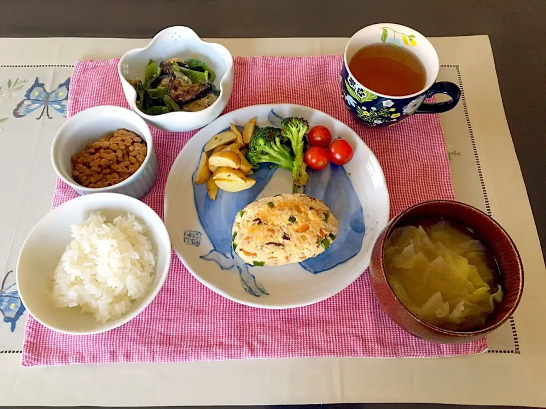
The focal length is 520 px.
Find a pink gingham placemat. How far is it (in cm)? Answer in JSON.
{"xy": [232, 321], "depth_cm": 48.7}
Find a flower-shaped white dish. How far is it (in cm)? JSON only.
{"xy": [182, 51], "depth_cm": 56.8}
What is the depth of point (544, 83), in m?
0.641
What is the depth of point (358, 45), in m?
0.540
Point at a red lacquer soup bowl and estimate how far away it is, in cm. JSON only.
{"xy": [482, 234], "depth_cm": 44.8}
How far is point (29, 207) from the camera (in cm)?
54.9
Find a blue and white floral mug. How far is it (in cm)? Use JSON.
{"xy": [389, 104], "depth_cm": 51.1}
